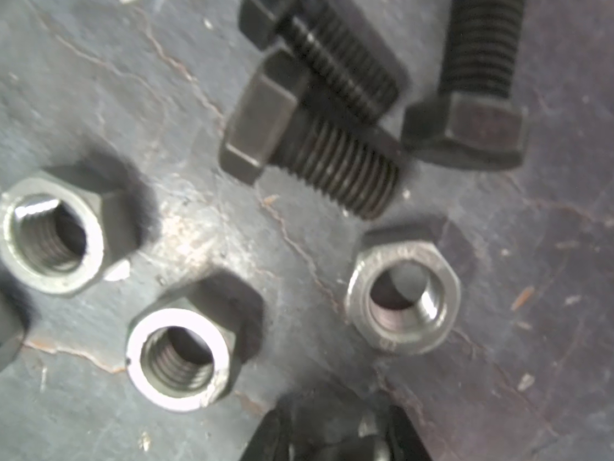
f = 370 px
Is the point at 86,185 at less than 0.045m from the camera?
no
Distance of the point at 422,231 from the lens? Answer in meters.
About 0.086m.
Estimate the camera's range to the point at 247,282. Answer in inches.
About 3.7in from the camera.
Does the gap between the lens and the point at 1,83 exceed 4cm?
yes
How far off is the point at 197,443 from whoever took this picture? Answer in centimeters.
Depth: 10.4cm.
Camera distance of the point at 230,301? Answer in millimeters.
Looks like 94mm.
